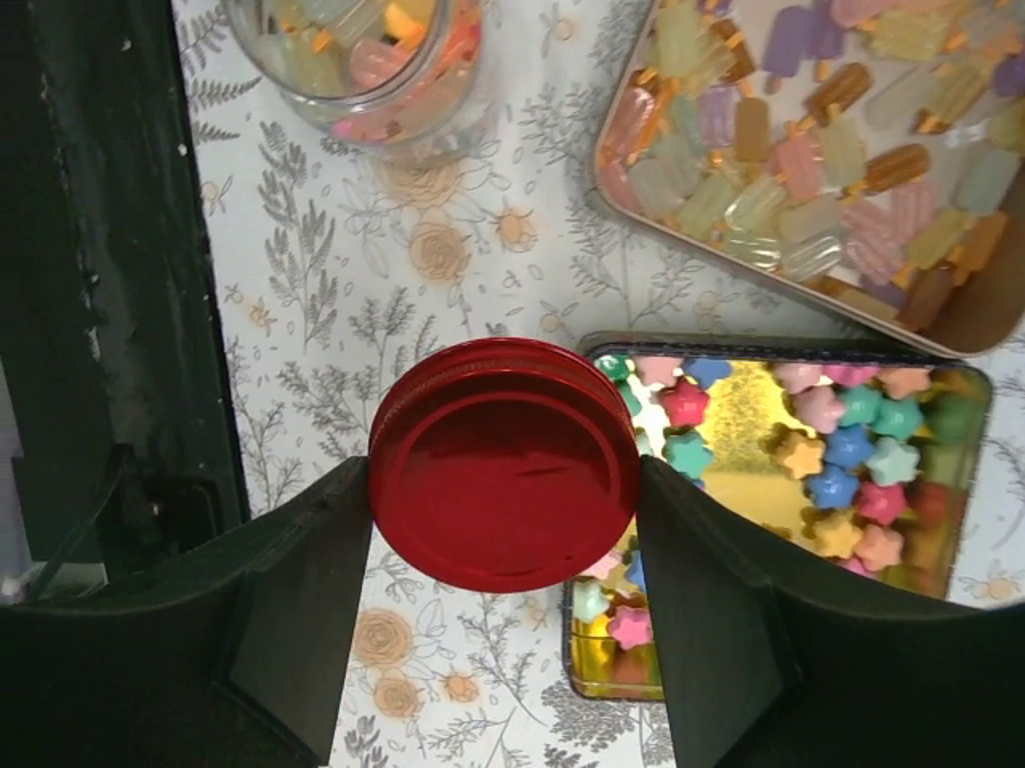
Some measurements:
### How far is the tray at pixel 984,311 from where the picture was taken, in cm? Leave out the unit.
26.3

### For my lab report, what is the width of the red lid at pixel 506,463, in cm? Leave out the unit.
5.9

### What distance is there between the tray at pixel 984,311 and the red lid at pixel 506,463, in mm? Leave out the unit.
240

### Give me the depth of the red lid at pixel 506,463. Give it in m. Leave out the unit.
0.140

